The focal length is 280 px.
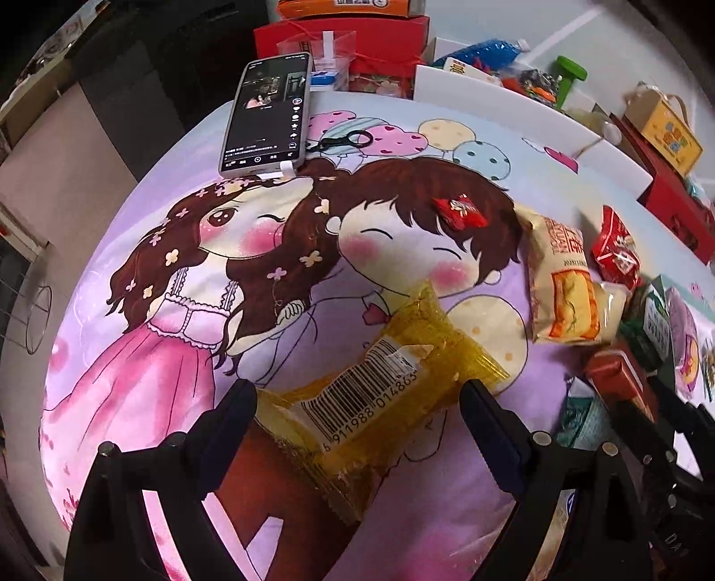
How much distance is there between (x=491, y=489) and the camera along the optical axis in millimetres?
114

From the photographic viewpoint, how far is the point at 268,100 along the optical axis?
0.20 metres

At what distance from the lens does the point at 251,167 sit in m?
0.19

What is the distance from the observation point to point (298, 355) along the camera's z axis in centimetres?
14.4

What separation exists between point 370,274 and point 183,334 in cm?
12.4

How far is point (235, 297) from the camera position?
0.16 m

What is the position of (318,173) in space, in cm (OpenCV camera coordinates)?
(-3.0, -10.8, 20.1)

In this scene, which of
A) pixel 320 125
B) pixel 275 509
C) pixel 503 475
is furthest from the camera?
pixel 320 125

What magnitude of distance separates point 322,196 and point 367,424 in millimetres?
147

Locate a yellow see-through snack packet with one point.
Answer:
(380, 385)

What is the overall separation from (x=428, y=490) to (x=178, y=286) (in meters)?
0.20

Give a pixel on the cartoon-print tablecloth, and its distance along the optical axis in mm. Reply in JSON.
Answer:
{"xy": [179, 313], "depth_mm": 154}

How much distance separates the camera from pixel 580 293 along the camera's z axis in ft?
0.40

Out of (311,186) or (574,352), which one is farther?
(311,186)

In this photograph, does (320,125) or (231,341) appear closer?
(231,341)

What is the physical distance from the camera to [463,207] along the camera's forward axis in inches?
6.39

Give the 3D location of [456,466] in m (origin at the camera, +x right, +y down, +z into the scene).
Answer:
(0.053, 0.083, 0.121)

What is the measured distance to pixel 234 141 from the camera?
0.640ft

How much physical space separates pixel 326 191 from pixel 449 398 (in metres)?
0.16
